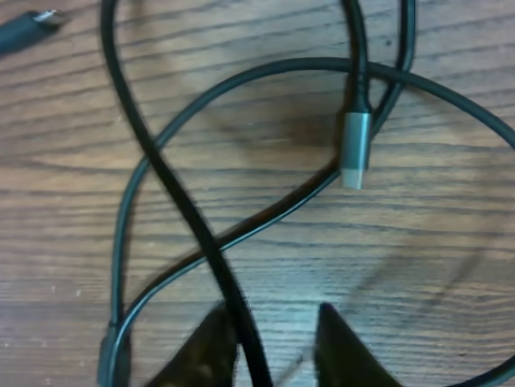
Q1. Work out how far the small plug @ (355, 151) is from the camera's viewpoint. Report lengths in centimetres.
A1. 13.4

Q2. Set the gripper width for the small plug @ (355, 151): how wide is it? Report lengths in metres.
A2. 0.011

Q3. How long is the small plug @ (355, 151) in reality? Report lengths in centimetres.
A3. 3.0

